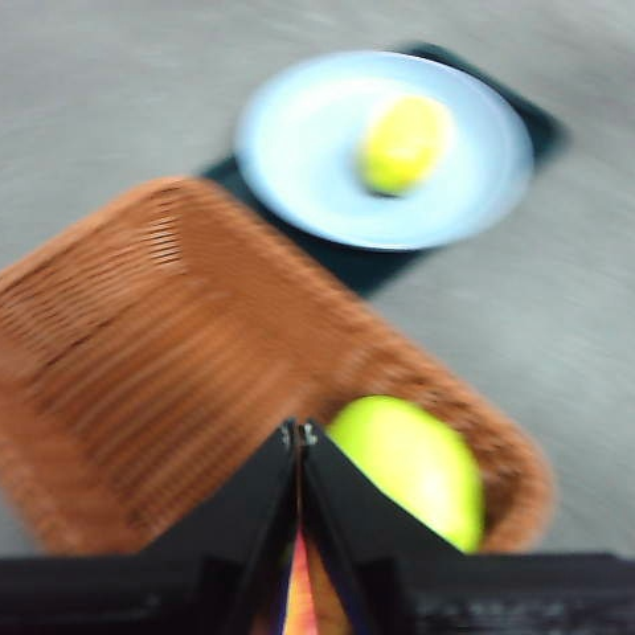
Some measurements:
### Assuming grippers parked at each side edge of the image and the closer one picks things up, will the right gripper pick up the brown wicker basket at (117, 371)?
No.

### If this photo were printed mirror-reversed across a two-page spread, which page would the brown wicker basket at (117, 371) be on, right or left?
Right.

